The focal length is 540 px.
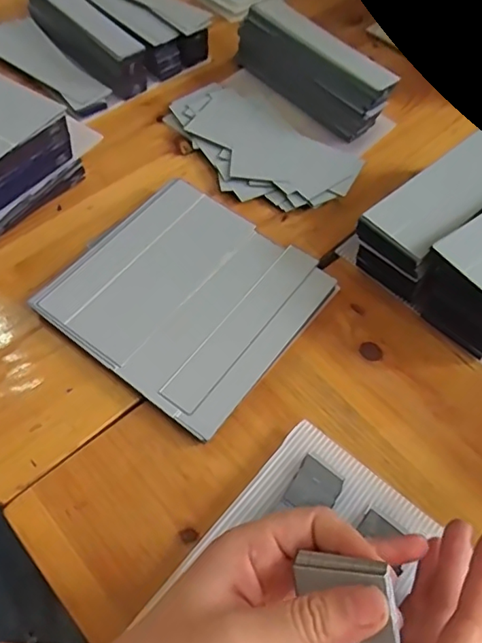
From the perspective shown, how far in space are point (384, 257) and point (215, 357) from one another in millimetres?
140

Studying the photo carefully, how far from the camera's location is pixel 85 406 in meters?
0.35

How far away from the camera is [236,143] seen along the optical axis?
47.0 cm

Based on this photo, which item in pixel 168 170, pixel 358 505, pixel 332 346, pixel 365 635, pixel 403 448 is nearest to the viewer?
pixel 365 635

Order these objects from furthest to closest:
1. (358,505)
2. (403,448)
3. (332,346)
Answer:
1. (332,346)
2. (403,448)
3. (358,505)

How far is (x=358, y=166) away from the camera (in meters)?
0.47

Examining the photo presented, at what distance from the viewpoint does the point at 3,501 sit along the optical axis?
0.32 meters

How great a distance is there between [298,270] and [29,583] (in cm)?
37.7

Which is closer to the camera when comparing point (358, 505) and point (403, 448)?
point (358, 505)

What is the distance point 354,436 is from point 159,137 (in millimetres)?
312

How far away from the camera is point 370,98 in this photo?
0.46 m

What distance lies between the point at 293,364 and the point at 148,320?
0.11m

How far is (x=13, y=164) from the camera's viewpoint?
0.38 metres

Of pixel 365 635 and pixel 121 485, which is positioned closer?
pixel 365 635

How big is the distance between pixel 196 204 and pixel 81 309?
126 mm

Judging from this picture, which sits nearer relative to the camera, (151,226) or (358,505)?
(358,505)

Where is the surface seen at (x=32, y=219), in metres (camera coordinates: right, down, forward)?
(-0.164, -0.080, 0.425)

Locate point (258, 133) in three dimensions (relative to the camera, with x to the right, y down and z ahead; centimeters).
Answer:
(1.6, -16.6, 47.7)

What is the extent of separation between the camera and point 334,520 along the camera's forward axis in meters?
0.23

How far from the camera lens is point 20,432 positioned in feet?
1.12

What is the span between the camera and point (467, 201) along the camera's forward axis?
15.25 inches

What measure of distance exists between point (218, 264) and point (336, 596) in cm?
25.6

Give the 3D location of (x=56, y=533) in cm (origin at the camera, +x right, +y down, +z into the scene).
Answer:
(-10.6, 12.2, 31.0)
